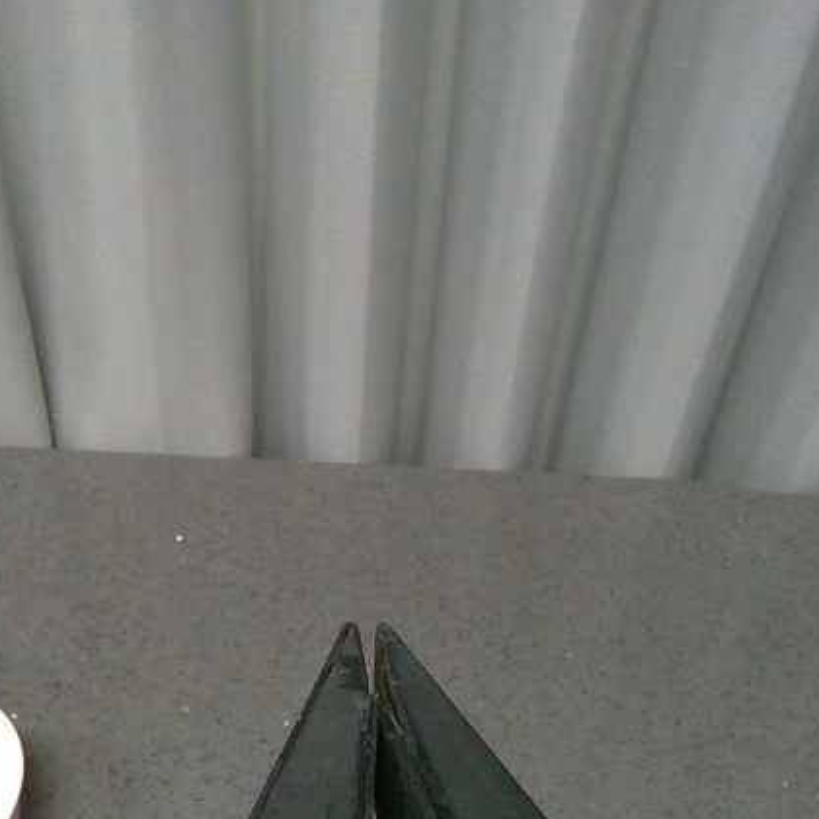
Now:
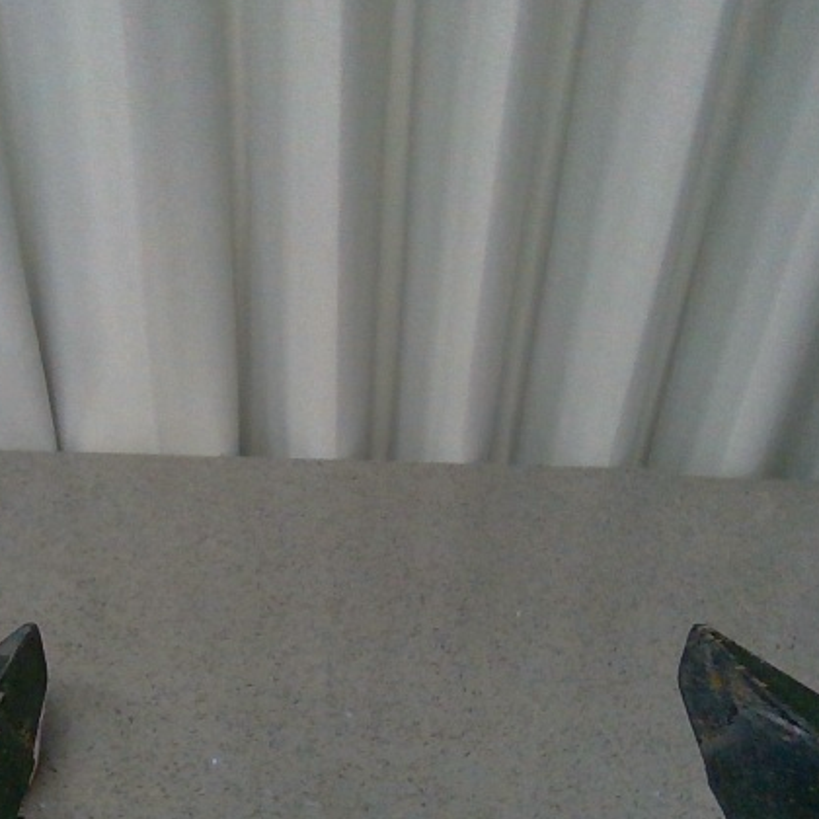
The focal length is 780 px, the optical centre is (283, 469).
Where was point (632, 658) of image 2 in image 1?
[704, 715]
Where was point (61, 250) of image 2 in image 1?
[56, 227]
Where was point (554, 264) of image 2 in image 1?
[612, 251]
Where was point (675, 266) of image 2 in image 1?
[752, 257]
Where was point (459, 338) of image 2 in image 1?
[501, 333]
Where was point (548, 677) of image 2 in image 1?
[608, 738]
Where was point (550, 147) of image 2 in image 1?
[616, 117]
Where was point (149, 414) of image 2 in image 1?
[153, 411]
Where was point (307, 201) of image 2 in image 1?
[336, 176]
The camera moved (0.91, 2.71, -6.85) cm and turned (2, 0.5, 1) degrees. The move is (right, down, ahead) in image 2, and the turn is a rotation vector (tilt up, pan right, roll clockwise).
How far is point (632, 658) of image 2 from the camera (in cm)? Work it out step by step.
Match in image 1: (704, 715)
Lens distortion: small
Without the rotation = (704, 715) rotated by (-2, -0.5, -1) degrees = (705, 737)
Disparity in y = 737 − 658 = 79 px
Pixels from centre = 737 − 469 = 268 px
Depth = (focal length × move down − pixels from centre × move ahead) / disparity = (780 × 2.71 − 268 × (-6.85)) / 79 = (2113.8 − (-1835.8)) / 79 = 3949.6 / 79 = 50.0 cm
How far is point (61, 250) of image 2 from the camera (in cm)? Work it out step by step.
Match in image 1: (56, 227)
Lens distortion: small
Without the rotation = (56, 227) rotated by (-2, -0.5, -1) degrees = (47, 260)
Disparity in x = 47 − 61 = -14 px
Pixels from centre = 47 − 283 = -236 px
Depth = (focal length × move right − pixels from centre × move ahead) / disparity = (780 × 0.91 − (-236) × (-6.85)) / (-14) = (709.8 − 1616.6) / (-14) = -906.8 / (-14) = 64.8 cm
